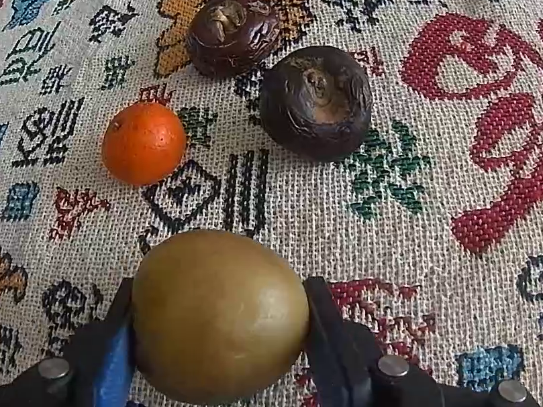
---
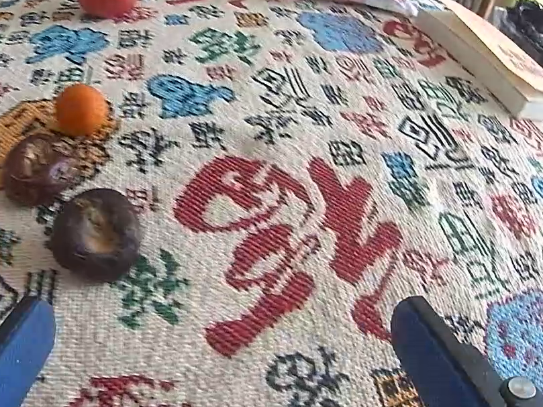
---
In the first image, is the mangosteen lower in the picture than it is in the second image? no
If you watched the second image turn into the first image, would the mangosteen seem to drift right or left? right
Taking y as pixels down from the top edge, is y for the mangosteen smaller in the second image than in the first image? no
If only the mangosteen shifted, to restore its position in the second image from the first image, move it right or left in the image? left
